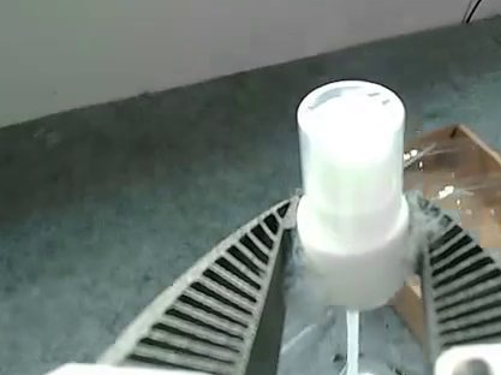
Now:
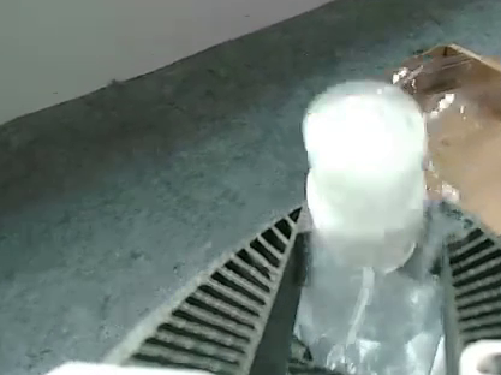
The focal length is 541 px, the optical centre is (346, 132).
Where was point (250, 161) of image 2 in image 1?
[257, 201]
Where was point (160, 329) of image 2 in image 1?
on the gripper
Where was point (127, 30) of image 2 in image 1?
[166, 49]
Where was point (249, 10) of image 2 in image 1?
[280, 42]
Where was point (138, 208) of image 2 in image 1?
[151, 230]
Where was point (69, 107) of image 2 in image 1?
[99, 110]
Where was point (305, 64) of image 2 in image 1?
hidden
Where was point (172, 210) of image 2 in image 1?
[181, 239]
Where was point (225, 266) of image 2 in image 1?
on the gripper
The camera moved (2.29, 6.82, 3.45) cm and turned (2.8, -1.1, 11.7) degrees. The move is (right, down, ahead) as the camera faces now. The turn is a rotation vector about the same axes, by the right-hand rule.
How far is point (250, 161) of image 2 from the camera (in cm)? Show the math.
Match in image 1: (257, 201)
Lens distortion: small
With the camera's turn undone = (257, 201) rotated by (-2.8, 1.1, -11.7) degrees = (285, 243)
Shift in y = 243 - 161 = 82 px
Pixels from centre = 243 - 132 = 111 px
Depth = (focal length × move down - pixels from centre × move ahead) / shift = (541 × 6.82 - 111 × 3.45) / 82 = (3689.62 - 382.95) / 82 = 3306.67 / 82 = 40.3 cm
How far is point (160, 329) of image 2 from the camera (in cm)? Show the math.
Match in image 1: it moves with the camera, so can't triangulate
Depth ≈ 9.1 cm
